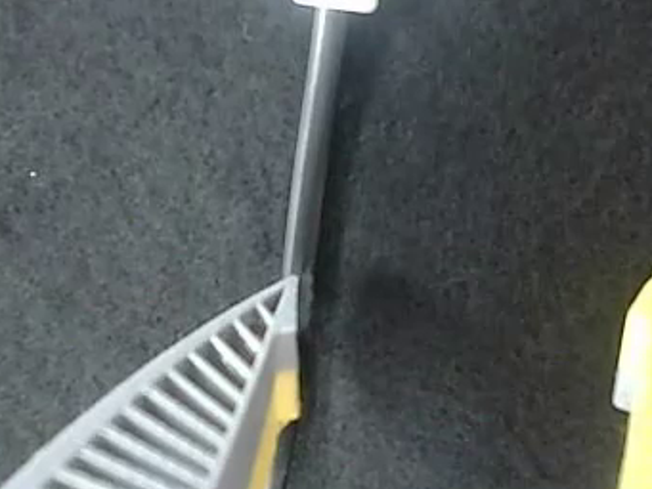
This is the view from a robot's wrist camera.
sensor-to-surface at (507, 41) distance: 12 cm
viewer distance to the surface at (385, 138): 12 cm
range the surface at (429, 388) to the surface at (450, 136): 4 cm
farther item, the surface at (173, 417) vs the surface at (429, 388): the surface at (429, 388)
the surface at (610, 239) distance from lens: 12 cm
depth at the surface at (450, 136): 12 cm
